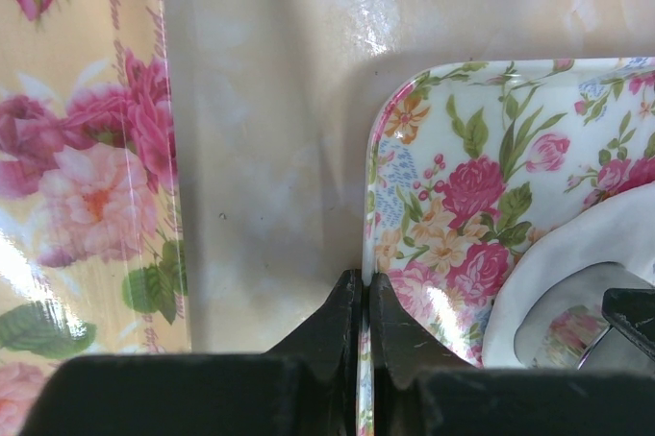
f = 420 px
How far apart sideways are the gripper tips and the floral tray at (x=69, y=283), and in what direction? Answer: 79 millimeters left.
